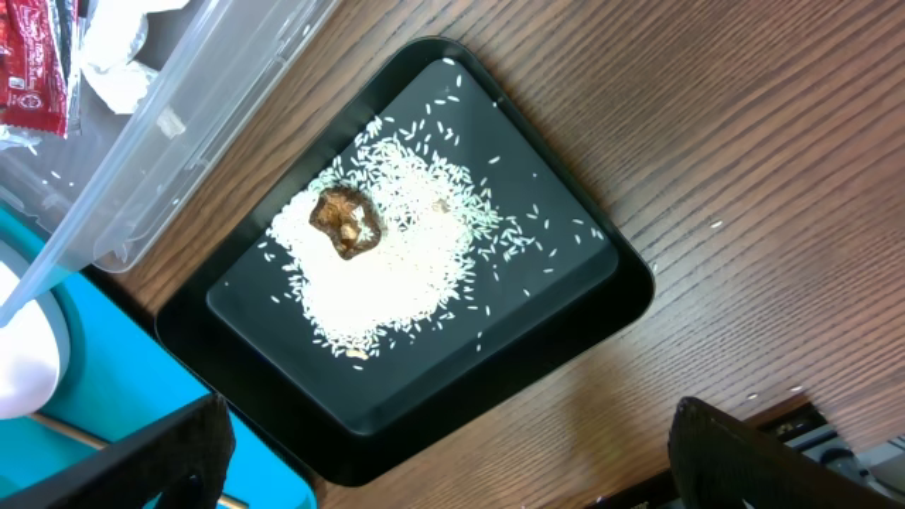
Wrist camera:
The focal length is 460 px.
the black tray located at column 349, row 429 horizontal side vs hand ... left
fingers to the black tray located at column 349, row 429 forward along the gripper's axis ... 20 cm
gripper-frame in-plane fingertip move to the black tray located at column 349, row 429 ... 8 cm left, 21 cm down
